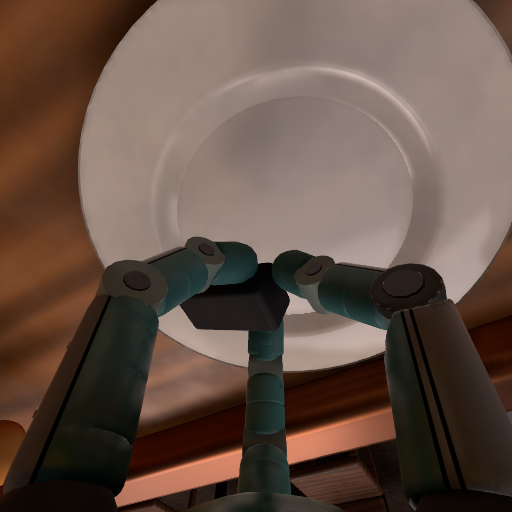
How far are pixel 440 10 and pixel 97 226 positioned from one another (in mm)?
206

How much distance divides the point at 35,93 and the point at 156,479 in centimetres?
36.5

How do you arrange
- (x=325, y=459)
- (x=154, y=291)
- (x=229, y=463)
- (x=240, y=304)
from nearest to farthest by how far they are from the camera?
(x=154, y=291)
(x=240, y=304)
(x=229, y=463)
(x=325, y=459)

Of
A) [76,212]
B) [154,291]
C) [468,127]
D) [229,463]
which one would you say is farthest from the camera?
[229,463]

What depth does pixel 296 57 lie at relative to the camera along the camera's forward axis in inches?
5.22

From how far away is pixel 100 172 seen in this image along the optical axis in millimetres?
160

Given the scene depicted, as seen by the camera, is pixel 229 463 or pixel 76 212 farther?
pixel 229 463

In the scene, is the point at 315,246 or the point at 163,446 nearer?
the point at 315,246

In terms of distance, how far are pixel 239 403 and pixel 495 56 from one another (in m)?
0.326

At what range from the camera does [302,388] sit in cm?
27.4

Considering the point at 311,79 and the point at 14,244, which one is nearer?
the point at 311,79

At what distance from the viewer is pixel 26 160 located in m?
0.175

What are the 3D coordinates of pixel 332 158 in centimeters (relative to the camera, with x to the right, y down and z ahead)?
(4.5, -5.7, 16.5)

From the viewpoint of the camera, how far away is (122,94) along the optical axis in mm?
140

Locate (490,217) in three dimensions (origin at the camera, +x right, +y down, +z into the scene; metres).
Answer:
(0.140, -0.023, 0.168)

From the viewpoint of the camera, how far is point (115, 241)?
0.602 feet

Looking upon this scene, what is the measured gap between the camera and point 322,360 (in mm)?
236

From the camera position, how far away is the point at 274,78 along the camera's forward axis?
14.0 centimetres

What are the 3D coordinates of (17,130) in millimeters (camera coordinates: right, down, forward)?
(-140, -74, 166)

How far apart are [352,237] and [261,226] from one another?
6.2cm

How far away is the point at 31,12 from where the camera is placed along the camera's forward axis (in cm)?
13.8

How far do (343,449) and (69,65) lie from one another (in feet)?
1.160

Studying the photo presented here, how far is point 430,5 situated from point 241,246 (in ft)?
0.427
